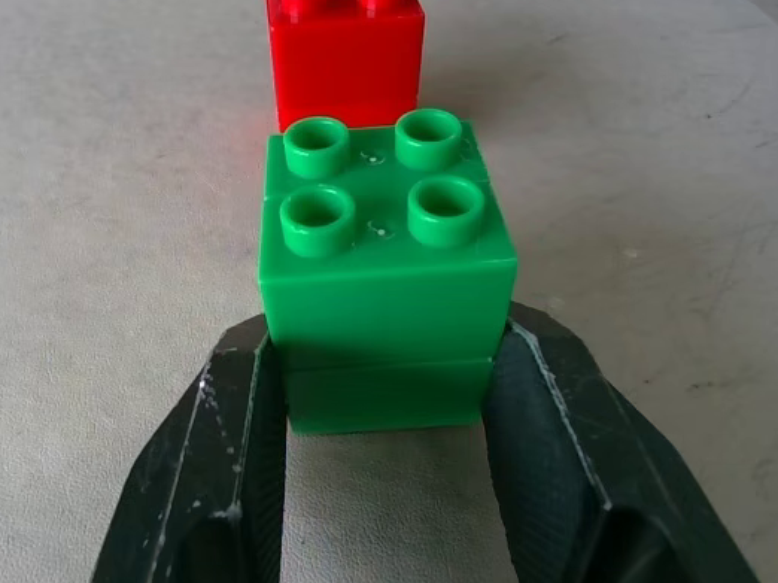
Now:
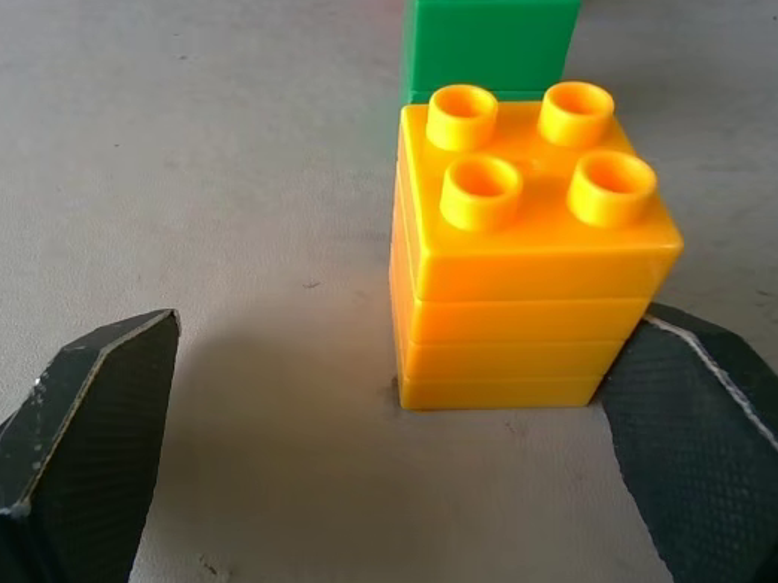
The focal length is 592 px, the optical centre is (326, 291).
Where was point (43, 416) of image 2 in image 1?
on the gripper
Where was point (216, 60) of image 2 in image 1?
[32, 292]
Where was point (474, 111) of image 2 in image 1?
moved
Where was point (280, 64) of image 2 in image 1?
[122, 290]
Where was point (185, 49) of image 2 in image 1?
out of view
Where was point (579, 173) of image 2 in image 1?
moved
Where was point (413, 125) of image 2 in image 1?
moved
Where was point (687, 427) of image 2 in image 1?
on the gripper
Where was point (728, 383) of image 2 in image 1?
on the gripper
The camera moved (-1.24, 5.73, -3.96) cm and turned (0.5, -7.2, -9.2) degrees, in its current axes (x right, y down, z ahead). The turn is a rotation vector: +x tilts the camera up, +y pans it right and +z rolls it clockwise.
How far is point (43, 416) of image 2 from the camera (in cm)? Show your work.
Same point in image 1: it moves with the camera, so can't triangulate
Depth by eye ≈ 6.3 cm
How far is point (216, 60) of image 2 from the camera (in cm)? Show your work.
Same point in image 1: (32, 292)
Lens distortion: small
Without the rotation = (32, 292) rotated by (-0.5, 7.2, 9.2) degrees = (122, 258)
Shift in y = 258 − 60 = 198 px
Pixels from centre = 258 − 291 = -33 px
Depth = (focal length × move down − pixels from centre × move ahead) ÷ shift = (592 × 5.73 − (-33) × (-3.96)) ÷ 198 = (3392.16 − 130.68) ÷ 198 = 3261.48 ÷ 198 = 16.5 cm
